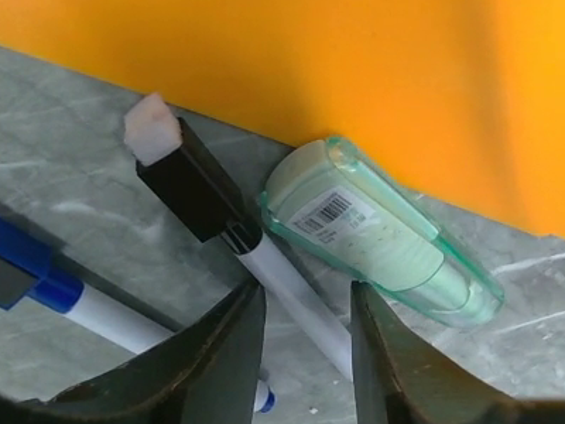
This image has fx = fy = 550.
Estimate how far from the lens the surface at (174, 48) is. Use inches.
Maybe 4.3 in.

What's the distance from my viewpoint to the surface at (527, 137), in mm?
138 mm or so.

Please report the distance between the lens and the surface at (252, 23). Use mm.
I'd say 109 mm.

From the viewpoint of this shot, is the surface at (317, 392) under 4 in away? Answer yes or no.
No

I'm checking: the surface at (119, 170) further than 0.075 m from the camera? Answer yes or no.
Yes

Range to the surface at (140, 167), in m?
Depth: 0.112 m.

